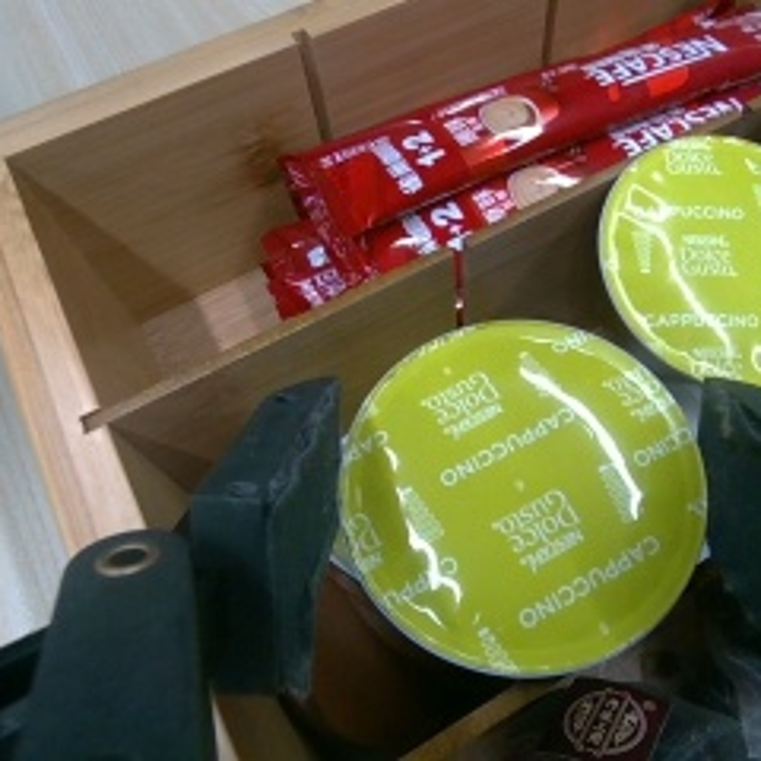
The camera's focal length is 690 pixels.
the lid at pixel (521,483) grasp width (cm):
4
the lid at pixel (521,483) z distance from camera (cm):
8
